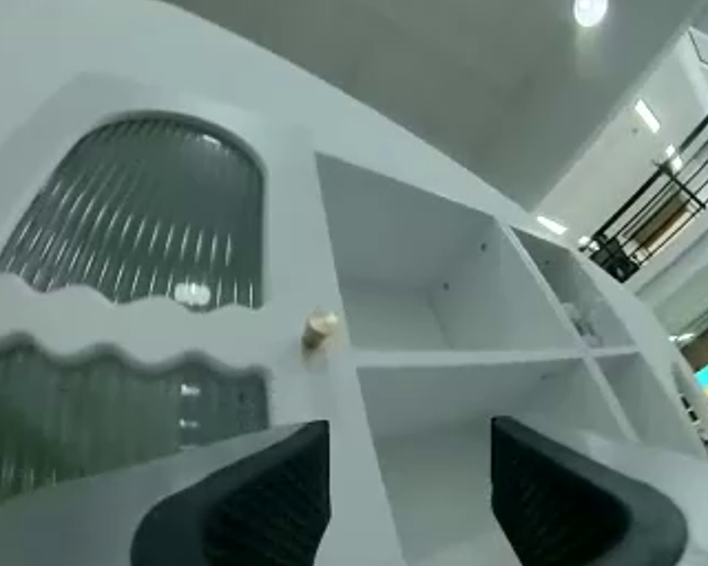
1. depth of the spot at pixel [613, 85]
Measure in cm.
I'd estimate 367.4 centimeters.
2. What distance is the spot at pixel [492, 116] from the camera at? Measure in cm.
Approximately 441.1 centimeters.
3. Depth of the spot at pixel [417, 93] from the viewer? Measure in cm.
About 424.0 centimeters.
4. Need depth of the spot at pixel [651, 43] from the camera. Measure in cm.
It's roughly 300.9 centimeters from the lens.
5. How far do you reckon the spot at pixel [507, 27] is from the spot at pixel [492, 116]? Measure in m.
Roughly 1.334 meters.
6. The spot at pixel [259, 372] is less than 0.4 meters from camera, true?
Yes
